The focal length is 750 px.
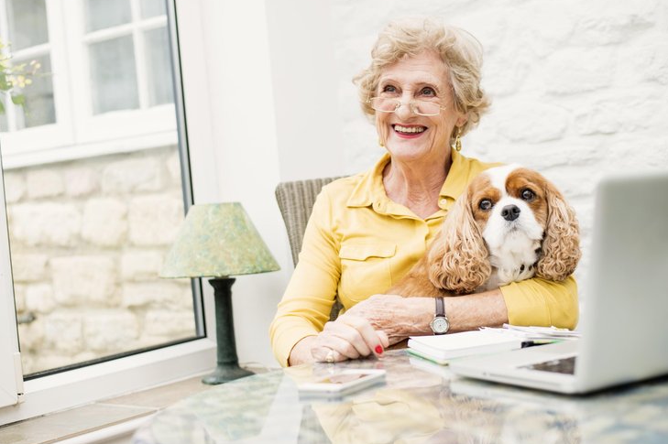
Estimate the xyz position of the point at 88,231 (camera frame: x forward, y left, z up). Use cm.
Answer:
(249, 82, -3)

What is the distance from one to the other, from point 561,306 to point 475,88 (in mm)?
594

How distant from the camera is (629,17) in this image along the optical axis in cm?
207

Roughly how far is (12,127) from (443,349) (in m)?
1.62

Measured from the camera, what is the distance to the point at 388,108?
179 cm

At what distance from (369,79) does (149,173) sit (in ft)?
3.65

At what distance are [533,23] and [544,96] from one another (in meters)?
0.23

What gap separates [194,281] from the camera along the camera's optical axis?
8.86 feet

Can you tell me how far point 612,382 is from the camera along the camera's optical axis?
865 millimetres

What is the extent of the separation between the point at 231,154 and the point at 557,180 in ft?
3.73

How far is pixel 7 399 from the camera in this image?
201 cm

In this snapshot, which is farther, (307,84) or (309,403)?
(307,84)

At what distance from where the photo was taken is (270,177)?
102 inches

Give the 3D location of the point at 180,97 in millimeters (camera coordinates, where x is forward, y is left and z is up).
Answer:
(2681, 552, 447)

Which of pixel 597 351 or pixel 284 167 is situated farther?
pixel 284 167

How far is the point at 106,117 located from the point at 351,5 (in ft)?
3.12

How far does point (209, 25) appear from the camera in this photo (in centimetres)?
271

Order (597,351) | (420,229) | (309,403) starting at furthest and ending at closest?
1. (420,229)
2. (309,403)
3. (597,351)

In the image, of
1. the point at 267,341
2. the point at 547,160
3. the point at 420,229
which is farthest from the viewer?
the point at 267,341

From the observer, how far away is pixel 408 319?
1.46m

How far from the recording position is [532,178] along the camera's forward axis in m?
1.50

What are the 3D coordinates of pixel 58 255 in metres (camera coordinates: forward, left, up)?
(2.37, 0.87, -0.11)

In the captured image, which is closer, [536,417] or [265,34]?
[536,417]
